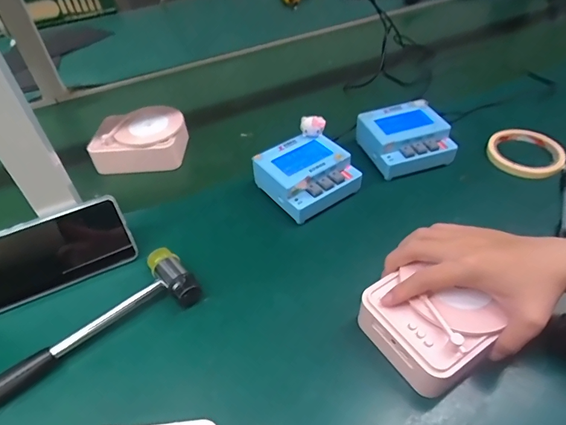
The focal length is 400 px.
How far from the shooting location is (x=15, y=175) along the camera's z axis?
38.2 centimetres

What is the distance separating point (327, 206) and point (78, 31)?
888mm

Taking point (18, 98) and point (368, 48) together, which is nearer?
point (18, 98)

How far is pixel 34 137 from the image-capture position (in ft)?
1.208

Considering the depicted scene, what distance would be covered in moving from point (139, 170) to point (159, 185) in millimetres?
48

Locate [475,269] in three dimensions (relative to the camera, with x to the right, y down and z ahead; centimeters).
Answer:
(15.9, 4.7, 33.2)

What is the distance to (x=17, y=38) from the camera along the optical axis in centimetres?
69.0

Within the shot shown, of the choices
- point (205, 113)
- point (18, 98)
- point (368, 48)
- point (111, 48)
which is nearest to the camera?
point (18, 98)

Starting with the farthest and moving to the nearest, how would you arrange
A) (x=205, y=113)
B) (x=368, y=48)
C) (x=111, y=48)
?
(x=111, y=48)
(x=205, y=113)
(x=368, y=48)

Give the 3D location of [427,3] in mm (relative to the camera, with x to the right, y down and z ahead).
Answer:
(369, -532, 1026)

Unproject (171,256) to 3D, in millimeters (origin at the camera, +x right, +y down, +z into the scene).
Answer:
(-120, 48, 432)

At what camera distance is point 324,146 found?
0.517m

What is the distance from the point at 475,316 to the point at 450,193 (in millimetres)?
242

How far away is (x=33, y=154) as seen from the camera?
375 mm

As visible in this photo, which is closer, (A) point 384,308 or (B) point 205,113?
(A) point 384,308

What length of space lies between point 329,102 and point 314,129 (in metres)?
0.266

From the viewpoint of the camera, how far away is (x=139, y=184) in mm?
625

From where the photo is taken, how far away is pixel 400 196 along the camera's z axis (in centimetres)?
53.9

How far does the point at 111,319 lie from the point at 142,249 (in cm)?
9.1

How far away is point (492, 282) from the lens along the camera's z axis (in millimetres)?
326

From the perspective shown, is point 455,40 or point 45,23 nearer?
point 455,40

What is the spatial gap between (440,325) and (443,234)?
0.279 feet

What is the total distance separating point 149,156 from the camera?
1.888 feet
